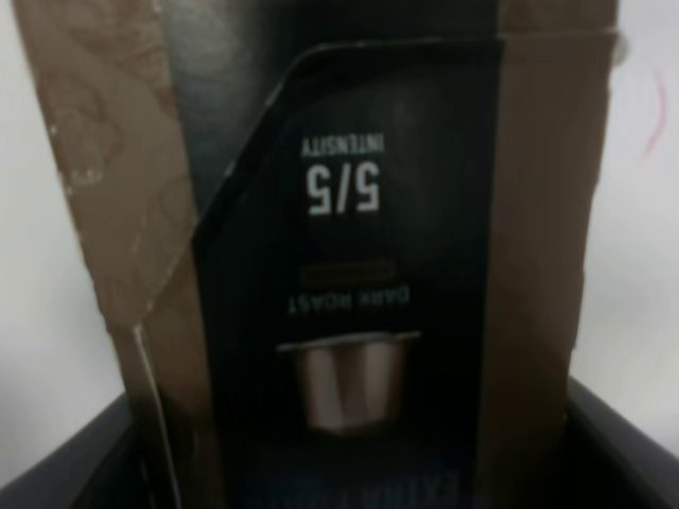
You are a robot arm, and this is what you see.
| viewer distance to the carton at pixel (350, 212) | 0.082 metres |
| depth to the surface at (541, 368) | 0.094 metres |
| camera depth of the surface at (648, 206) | 0.203 metres |
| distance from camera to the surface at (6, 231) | 0.187 metres |
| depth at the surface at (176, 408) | 0.090 metres |
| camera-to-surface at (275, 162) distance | 0.079 metres |
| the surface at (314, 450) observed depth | 0.094 metres |
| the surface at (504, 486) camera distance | 0.101 metres |
